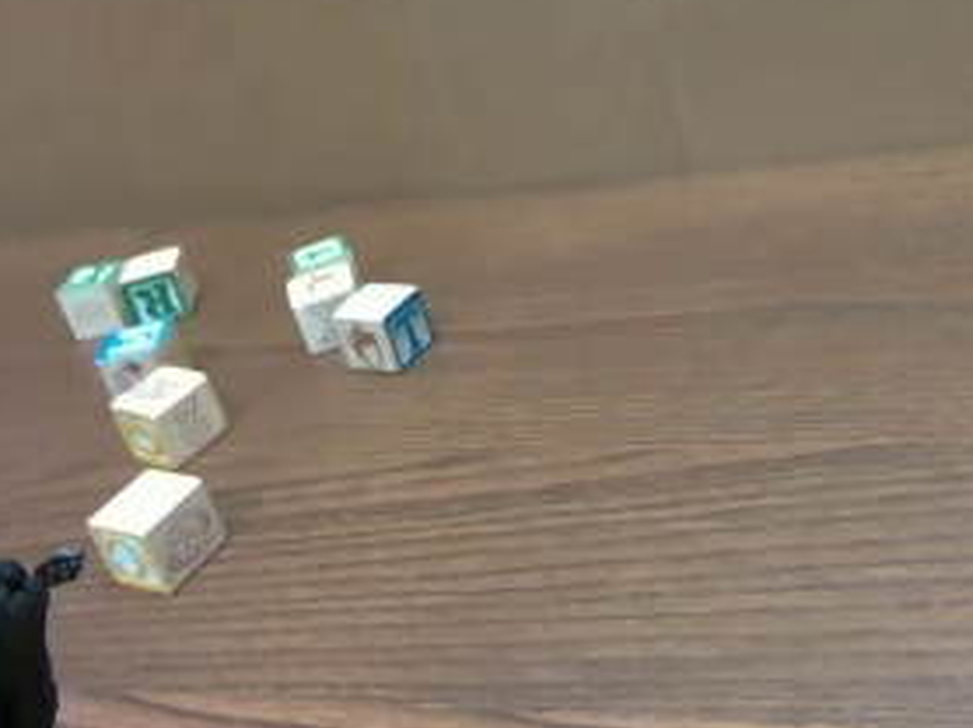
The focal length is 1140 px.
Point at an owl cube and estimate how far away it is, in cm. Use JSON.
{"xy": [159, 530], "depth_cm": 40.1}
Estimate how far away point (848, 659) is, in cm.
31.7
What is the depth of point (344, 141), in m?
0.71
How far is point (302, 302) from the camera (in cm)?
53.4
